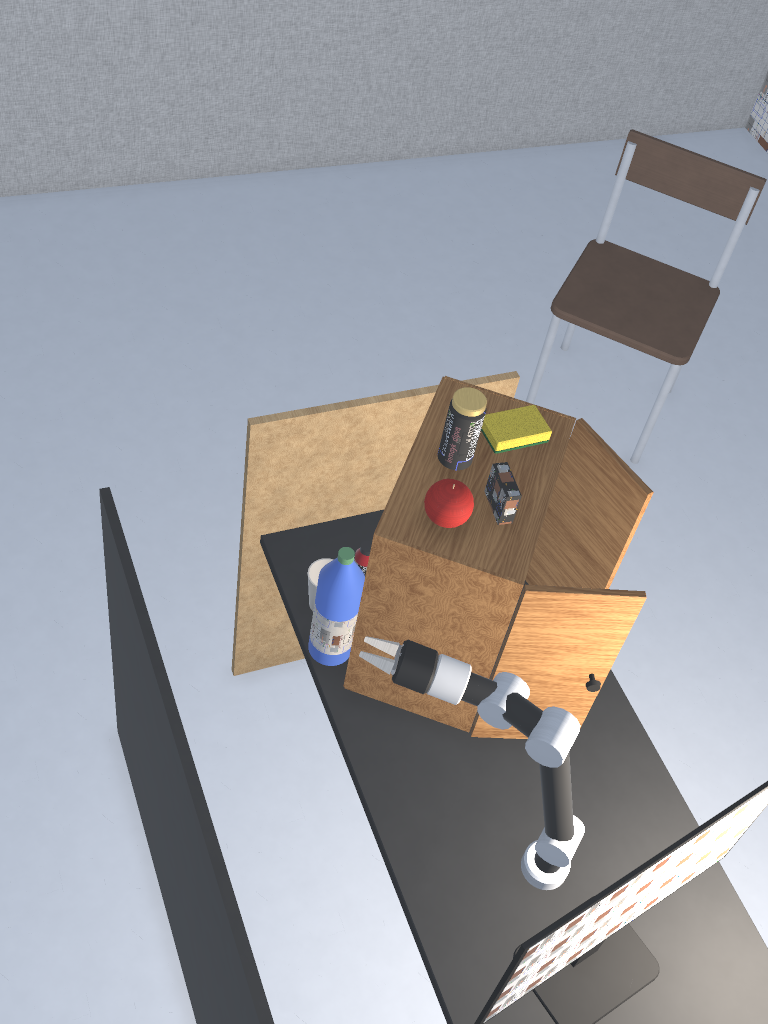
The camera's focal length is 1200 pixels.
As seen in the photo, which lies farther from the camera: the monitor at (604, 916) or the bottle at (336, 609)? The bottle lies farther out.
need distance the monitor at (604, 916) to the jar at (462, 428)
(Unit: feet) approx 2.6 ft
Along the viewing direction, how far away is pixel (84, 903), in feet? Estimated at 8.9 ft.
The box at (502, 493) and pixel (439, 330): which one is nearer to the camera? The nearer one is the box at (502, 493).
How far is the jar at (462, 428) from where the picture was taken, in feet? 6.7 ft, roughly.
